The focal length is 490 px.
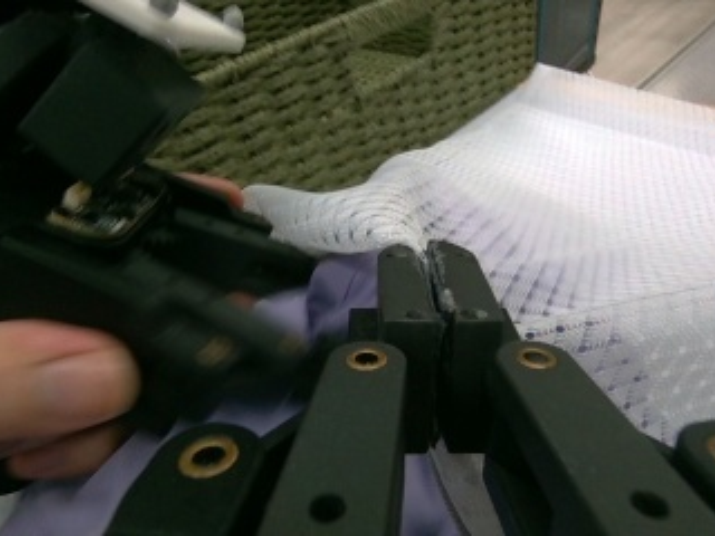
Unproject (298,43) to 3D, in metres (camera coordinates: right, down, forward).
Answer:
(-0.033, -0.126, 0.275)

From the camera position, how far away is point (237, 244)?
0.530 ft

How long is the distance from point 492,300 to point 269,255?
96 millimetres

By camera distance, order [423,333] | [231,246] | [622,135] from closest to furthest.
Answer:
1. [423,333]
2. [231,246]
3. [622,135]

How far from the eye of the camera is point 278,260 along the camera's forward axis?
0.165 metres

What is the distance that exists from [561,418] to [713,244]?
261mm

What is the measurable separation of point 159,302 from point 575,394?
0.097m

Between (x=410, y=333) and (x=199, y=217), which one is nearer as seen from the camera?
(x=410, y=333)

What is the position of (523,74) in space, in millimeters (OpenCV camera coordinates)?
(154, -179, 437)

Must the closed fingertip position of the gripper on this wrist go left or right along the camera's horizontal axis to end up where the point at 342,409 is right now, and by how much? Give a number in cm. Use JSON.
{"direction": "left", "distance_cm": 1.9}

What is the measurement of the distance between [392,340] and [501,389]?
20 mm

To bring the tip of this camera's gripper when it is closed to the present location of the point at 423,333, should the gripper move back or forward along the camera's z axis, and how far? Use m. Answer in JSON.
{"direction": "back", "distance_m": 0.032}

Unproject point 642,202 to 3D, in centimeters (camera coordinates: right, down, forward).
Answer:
(18.2, -4.2, 29.6)

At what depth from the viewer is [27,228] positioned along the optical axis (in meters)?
0.119

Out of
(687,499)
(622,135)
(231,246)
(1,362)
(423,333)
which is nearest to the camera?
(687,499)

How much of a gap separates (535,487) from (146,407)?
107 millimetres

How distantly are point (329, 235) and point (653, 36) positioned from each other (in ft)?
7.707

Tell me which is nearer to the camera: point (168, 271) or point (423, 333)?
point (423, 333)

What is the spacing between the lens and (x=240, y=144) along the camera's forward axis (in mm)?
276

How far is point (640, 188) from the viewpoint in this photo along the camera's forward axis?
30.7cm

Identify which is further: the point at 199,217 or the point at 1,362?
the point at 199,217

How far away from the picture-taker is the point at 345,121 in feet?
1.050

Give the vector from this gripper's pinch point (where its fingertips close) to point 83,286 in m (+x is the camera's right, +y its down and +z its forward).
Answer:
(-0.080, -0.002, 0.005)

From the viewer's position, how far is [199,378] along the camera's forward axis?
0.123m

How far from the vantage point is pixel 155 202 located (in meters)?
0.147

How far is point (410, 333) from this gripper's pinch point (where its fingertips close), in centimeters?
3.3

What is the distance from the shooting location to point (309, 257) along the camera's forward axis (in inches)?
6.52
